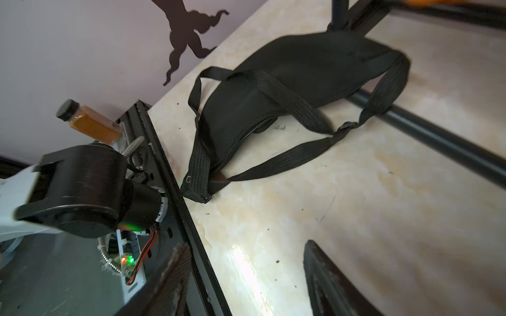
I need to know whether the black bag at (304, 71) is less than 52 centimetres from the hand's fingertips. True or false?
true
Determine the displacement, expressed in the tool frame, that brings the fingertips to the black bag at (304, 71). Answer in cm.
right: 7.8 centimetres, then up: 7.1 centimetres, then forward: 20.4 centimetres
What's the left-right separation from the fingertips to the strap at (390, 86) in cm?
right: 15.2 centimetres
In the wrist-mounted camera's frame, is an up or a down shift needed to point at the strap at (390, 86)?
up
